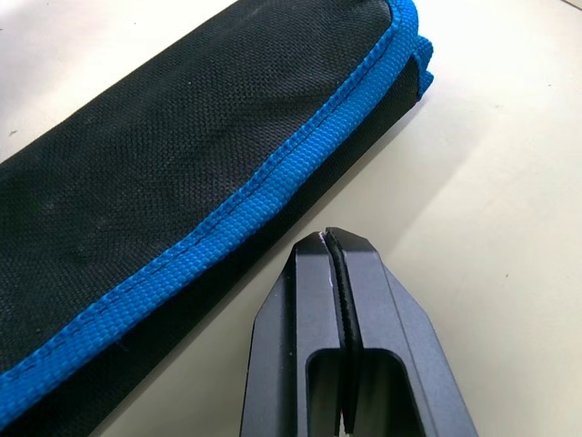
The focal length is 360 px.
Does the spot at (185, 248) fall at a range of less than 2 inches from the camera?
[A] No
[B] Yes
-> [A] No
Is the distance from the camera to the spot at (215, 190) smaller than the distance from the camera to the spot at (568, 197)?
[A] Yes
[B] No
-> [A] Yes
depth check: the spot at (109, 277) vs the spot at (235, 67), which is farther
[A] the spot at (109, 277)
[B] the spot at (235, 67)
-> [B] the spot at (235, 67)
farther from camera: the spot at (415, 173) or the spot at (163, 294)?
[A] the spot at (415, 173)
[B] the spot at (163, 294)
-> [A] the spot at (415, 173)
